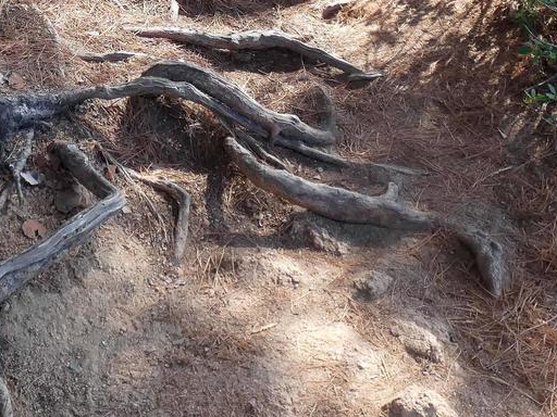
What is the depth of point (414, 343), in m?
3.19
